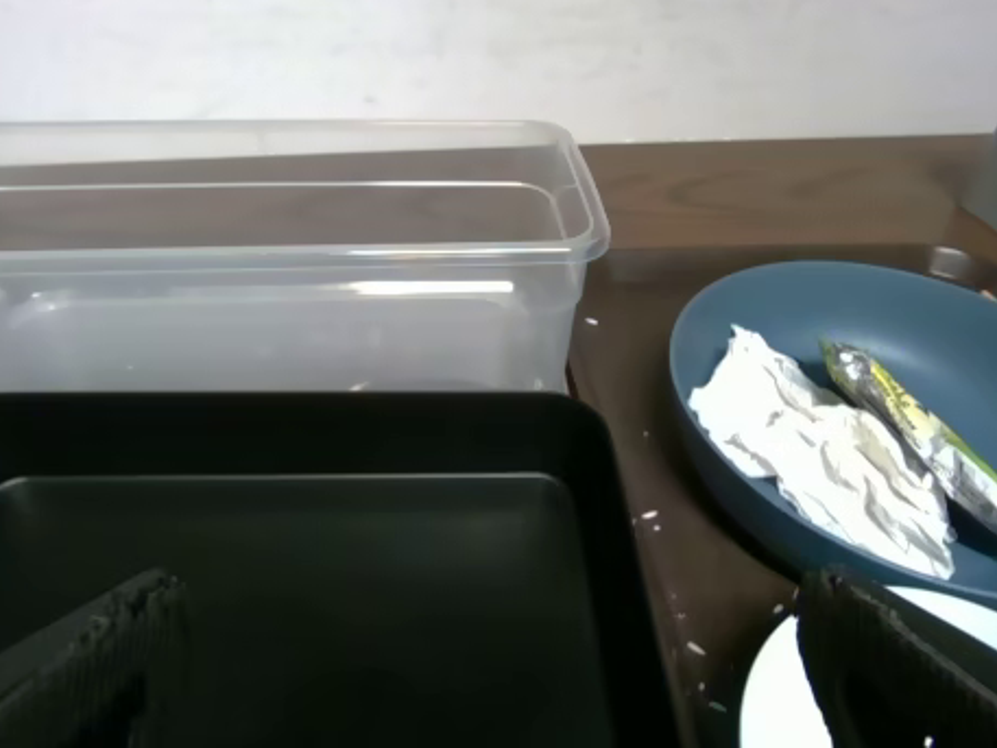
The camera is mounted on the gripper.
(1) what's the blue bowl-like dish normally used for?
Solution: It's normally used for holding or serving food.
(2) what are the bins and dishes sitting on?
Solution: a dark brown wood-look surface
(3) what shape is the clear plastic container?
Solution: It's rectangular with rounded corners and an open top.
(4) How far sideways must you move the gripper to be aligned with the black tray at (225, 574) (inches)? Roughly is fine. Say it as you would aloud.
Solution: Left four inches
